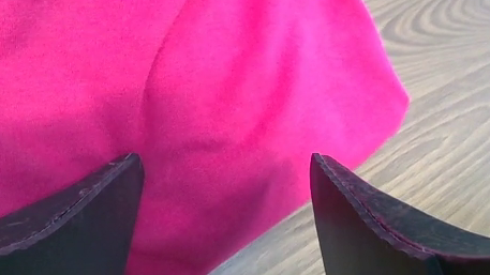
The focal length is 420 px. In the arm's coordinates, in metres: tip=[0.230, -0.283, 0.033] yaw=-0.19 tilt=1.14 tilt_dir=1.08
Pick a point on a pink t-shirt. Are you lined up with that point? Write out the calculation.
Pink t-shirt: pixel (99, 8)
Spot straight below the gripper: (204, 165)
Offset right in the picture ≈ -0.043 m
Offset up in the picture ≈ 0.054 m
Picture right, in the arm's axes = (cos(yaw), sin(yaw)) = (cos(-0.19), sin(-0.19)) = (0.982, -0.189)
Picture up, in the arm's axes = (-sin(yaw), cos(yaw)) = (0.189, 0.982)
Move = offset right · picture right + offset up · picture up = -0.043 · (0.982, -0.189) + 0.054 · (0.189, 0.982) = (-0.032, 0.061) m
New position = tip + move = (0.230, -0.283) + (-0.032, 0.061) = (0.198, -0.222) m
Distance to move = √((-0.032)² + 0.061²) = 0.069 m
Lined up (within 0.02 m)? 0.069 ≥ 0.02, so no
